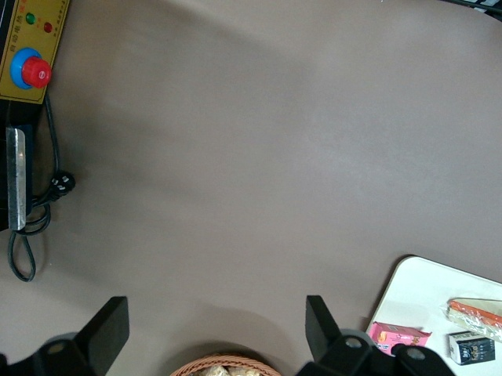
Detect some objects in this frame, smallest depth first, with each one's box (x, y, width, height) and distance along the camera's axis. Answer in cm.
yellow control box: [0, 0, 70, 103]; 44.6 cm
clear plastic food package: [446, 298, 56, 44]; 53.0 cm
brown wicker basket: [170, 354, 111, 22]; 54.4 cm
pink snack box: [369, 322, 62, 33]; 55.2 cm
white tray: [370, 256, 132, 120]; 55.7 cm

